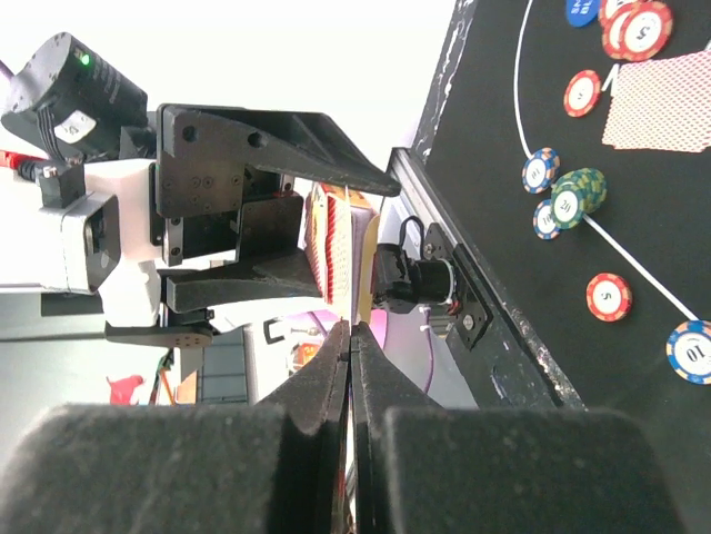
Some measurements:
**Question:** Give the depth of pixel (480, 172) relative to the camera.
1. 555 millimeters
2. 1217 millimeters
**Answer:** 1.

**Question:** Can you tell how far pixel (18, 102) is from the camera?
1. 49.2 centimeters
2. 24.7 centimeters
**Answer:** 2.

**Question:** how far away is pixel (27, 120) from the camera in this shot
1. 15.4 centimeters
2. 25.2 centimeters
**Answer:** 2.

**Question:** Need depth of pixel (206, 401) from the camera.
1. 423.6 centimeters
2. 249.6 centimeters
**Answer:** 2.

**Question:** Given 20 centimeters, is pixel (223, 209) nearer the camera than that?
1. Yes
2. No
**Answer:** 2.

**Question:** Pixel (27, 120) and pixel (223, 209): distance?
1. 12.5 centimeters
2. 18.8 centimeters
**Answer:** 1.

